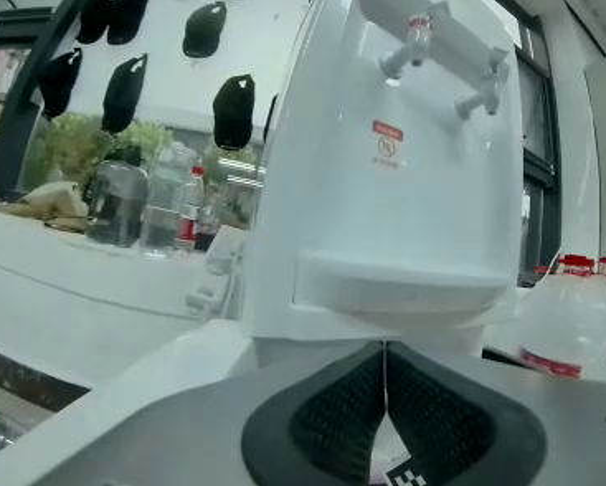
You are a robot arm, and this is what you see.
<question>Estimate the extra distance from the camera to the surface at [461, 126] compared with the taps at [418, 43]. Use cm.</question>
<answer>7.1cm</answer>
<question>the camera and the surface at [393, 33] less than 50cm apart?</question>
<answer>yes</answer>
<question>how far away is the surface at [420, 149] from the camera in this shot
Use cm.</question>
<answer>21.6cm</answer>
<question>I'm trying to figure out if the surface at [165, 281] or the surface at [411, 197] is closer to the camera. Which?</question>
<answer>the surface at [411, 197]</answer>
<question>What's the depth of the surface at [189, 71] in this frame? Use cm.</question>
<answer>76.7cm</answer>
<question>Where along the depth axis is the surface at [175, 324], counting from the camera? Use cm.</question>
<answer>44.6cm</answer>
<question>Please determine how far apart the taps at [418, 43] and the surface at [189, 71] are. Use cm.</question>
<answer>89.2cm</answer>
